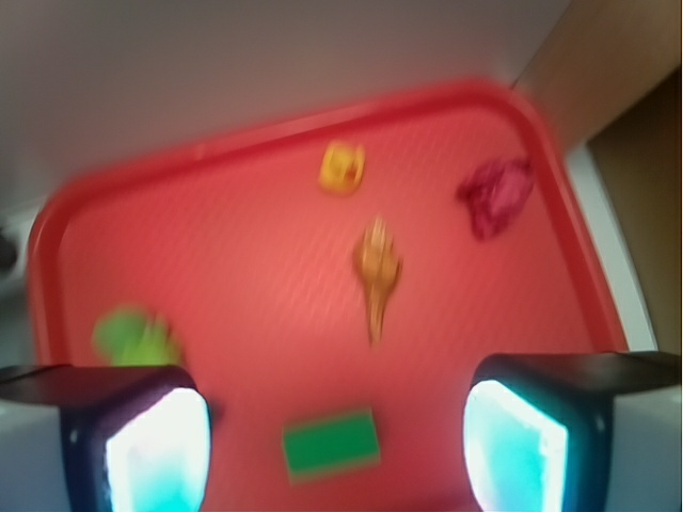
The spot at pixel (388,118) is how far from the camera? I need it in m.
Maybe 0.266 m.
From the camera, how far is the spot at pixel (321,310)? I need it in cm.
Depth: 24.6 cm.
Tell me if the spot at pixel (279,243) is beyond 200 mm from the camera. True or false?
true
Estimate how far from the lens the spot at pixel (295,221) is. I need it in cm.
I'd say 25.8 cm.
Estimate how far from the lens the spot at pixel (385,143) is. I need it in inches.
Depth: 10.5 in.
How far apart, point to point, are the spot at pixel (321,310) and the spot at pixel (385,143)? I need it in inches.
It comes to 5.3 in.
